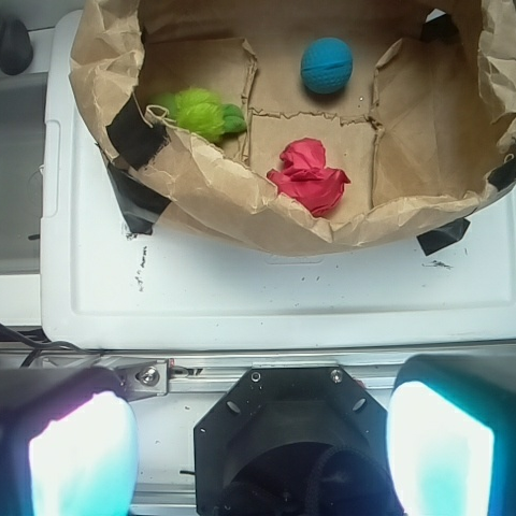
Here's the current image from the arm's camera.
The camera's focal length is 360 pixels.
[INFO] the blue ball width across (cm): 3.9
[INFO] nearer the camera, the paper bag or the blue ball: paper bag
